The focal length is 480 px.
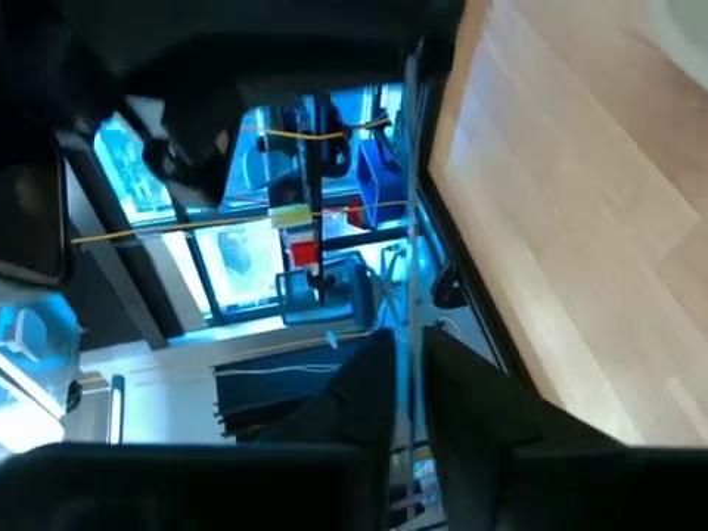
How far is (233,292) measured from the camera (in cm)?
426.7

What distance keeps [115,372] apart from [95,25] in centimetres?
470.0

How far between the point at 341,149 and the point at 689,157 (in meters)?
2.771

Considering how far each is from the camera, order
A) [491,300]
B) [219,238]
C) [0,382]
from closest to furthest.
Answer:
[491,300], [0,382], [219,238]

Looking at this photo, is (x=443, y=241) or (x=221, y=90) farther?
(x=443, y=241)

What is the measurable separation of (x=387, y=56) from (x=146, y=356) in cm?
477.9

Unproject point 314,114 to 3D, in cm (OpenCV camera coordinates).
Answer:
(-15.2, -58.7, 186.2)

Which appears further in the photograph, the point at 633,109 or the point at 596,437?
the point at 633,109

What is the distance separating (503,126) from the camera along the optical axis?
41.9 centimetres

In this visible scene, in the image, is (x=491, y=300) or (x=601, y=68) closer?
(x=601, y=68)

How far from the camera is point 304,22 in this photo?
11.2 centimetres

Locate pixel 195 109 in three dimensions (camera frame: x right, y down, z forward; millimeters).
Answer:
(-47, -46, 141)

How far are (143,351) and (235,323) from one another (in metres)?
0.874

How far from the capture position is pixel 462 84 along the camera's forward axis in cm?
47.9

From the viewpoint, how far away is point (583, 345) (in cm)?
36.2

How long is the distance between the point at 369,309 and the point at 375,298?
0.374ft

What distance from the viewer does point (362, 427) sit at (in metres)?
0.062

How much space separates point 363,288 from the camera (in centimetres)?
353.7

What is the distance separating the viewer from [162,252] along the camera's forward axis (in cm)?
375.7

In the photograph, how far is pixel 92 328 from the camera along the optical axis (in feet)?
12.905

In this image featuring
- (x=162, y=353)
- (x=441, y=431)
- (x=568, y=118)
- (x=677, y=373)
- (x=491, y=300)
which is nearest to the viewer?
(x=441, y=431)

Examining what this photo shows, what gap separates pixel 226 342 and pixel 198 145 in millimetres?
4688

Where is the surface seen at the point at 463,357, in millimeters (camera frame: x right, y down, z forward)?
(20, 17, 87)
